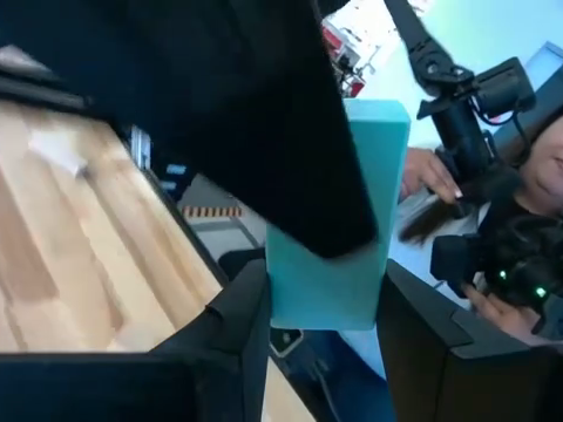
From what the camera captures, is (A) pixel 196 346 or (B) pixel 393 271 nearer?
(A) pixel 196 346

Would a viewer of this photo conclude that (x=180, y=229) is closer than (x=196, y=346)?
No

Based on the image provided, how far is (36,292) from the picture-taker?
32.1 cm

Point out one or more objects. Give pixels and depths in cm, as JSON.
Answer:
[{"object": "teal brick", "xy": [326, 287], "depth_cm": 9.4}]

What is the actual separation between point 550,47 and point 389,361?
11.939 ft

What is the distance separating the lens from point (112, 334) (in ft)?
1.094

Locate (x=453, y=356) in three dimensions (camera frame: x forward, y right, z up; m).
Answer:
(0.062, 0.028, -0.024)

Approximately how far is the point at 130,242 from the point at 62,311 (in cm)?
12.3

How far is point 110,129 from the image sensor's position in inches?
23.43

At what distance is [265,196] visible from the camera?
71 mm

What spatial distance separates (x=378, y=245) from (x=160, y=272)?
0.378 m

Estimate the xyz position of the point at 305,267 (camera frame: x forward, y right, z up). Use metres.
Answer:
(0.091, 0.006, -0.014)

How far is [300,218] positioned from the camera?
7.6cm

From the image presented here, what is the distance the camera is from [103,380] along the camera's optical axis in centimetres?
3.4

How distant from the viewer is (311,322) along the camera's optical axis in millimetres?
98

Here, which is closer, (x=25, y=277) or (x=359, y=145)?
(x=359, y=145)

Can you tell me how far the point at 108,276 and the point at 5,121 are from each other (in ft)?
0.819

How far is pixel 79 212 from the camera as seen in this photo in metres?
0.421
